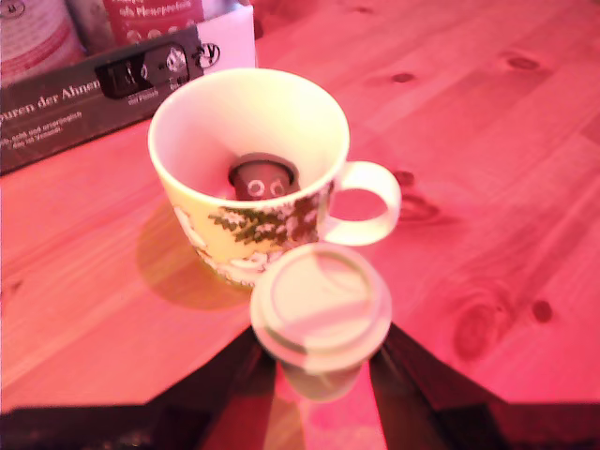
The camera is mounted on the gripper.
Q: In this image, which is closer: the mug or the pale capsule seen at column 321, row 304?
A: Going with the pale capsule.
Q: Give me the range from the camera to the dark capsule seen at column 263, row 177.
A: Around 8.7 in.
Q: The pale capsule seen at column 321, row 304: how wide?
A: Maybe 1.4 in.
